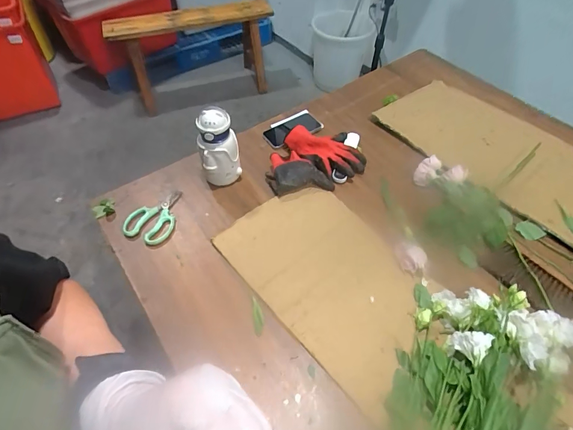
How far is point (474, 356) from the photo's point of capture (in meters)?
0.54

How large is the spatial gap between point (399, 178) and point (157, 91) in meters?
1.80

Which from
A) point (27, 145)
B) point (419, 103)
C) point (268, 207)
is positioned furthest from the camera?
point (27, 145)

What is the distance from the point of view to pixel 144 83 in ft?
6.56

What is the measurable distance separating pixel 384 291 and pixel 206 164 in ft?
1.48

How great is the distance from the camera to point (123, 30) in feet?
5.62

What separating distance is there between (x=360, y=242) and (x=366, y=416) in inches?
12.29

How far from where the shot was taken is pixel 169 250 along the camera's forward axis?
744mm

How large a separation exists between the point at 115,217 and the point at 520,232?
2.831 feet

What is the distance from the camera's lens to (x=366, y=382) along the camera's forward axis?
58.4 cm

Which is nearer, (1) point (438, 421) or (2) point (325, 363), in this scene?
(1) point (438, 421)

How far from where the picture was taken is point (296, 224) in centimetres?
77.3

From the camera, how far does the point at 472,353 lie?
54.2cm

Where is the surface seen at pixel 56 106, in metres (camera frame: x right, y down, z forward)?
(-1.313, -0.620, 2.044)

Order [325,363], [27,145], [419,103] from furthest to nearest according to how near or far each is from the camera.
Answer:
[27,145], [419,103], [325,363]

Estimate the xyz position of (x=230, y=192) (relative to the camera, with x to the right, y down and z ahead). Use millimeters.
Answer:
(-133, -54, 859)

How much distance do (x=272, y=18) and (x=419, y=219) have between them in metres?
1.80

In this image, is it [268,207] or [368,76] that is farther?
[368,76]

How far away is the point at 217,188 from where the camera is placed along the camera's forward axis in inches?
33.83

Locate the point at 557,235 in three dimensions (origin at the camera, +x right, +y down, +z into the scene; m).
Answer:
(0.554, 0.041, 0.734)

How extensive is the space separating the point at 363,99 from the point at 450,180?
36.0 cm

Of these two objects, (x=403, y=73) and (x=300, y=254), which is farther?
(x=403, y=73)

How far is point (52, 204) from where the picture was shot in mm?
1646
